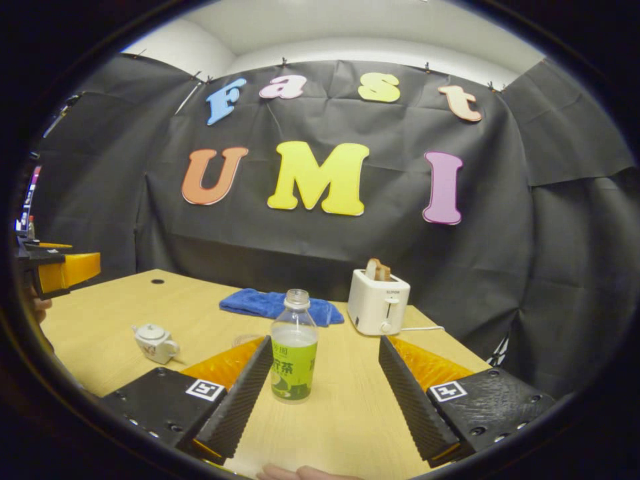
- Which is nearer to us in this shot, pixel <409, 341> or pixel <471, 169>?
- Pixel <409, 341>
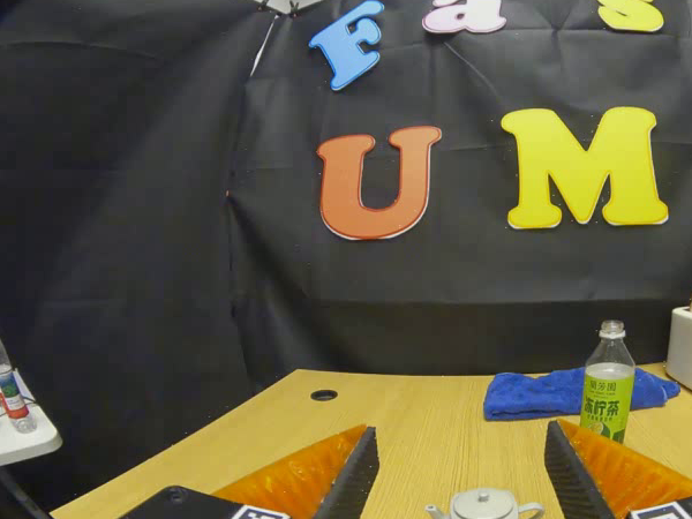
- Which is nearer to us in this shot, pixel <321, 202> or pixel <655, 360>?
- Pixel <655, 360>
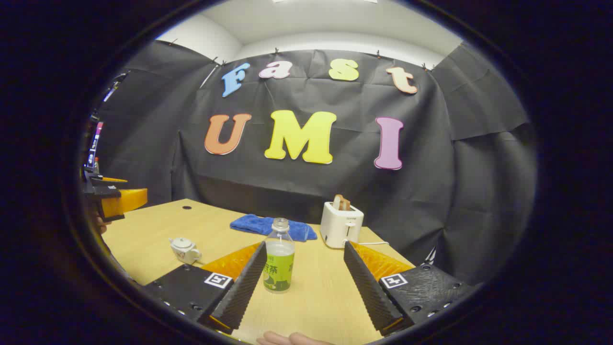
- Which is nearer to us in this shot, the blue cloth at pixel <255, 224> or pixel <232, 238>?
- Pixel <232, 238>
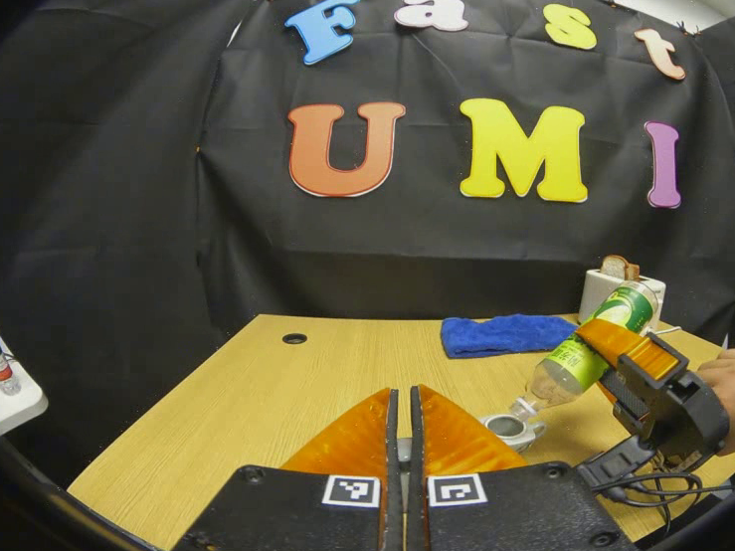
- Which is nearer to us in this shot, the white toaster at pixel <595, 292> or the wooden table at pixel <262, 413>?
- The wooden table
